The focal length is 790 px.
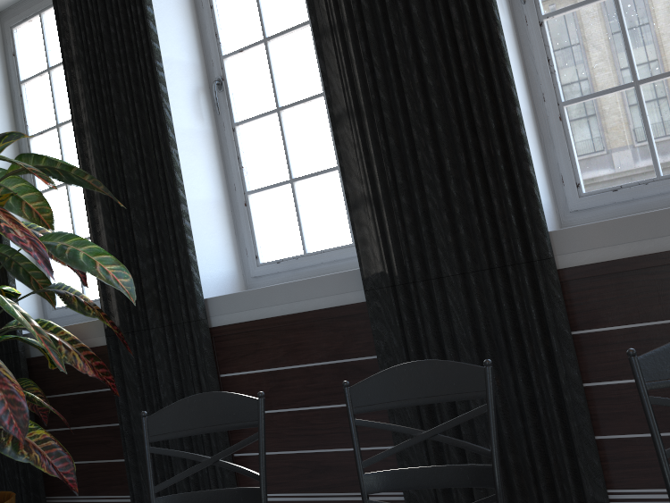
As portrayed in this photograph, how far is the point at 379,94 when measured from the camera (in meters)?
2.97

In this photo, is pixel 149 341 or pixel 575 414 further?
pixel 149 341

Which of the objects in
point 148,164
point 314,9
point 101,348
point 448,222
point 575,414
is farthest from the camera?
point 101,348

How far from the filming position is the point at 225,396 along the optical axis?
2066mm

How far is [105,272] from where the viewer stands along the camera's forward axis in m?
3.21

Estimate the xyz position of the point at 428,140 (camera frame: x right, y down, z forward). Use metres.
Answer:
(0.34, -0.40, 2.86)

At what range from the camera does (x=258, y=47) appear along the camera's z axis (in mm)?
3754

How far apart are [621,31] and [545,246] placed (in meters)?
0.88

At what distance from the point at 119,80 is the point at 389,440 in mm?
2021

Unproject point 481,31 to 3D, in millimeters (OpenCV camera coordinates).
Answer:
(516, -777, 2787)

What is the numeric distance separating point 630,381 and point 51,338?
232 centimetres

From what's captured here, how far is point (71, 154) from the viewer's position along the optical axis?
4486 millimetres

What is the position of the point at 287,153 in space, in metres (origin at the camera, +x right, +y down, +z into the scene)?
(-0.22, -0.46, 3.68)

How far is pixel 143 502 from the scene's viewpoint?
372cm

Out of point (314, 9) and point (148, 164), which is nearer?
point (314, 9)

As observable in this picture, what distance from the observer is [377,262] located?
9.94ft

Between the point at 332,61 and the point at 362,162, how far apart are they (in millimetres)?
419

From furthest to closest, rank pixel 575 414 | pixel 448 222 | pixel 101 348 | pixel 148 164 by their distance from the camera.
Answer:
pixel 101 348
pixel 148 164
pixel 448 222
pixel 575 414

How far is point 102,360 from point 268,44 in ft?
5.78

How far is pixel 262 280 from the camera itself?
380 centimetres

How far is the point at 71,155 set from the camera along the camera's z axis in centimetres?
449

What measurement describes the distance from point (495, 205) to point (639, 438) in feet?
2.87

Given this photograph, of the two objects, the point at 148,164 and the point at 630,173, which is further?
the point at 148,164
